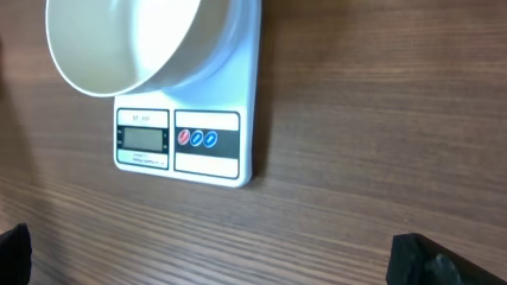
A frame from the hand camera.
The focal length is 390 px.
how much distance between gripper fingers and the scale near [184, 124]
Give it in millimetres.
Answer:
Around 248 mm, I'd say.
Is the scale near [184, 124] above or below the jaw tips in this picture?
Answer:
The scale near [184, 124] appears above the jaw tips in the picture.
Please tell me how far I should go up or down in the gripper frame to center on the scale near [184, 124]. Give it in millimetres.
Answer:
The gripper should go 82 mm down.
